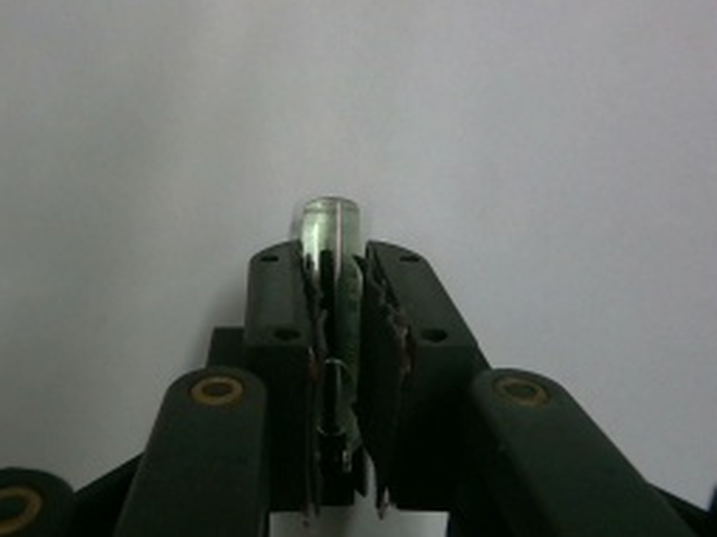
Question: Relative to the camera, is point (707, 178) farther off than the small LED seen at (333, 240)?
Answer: yes

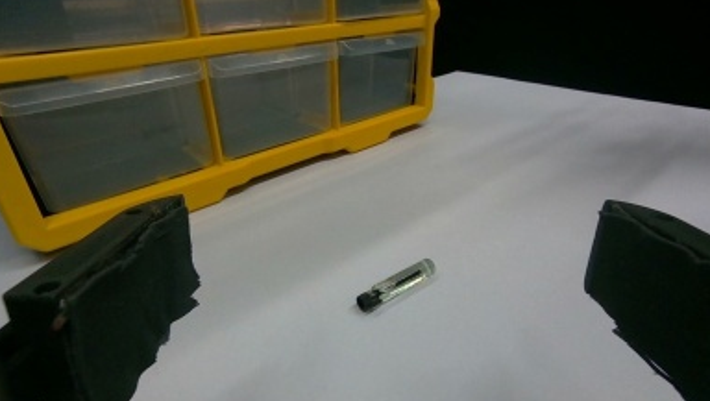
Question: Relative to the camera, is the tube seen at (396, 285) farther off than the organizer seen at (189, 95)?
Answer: no

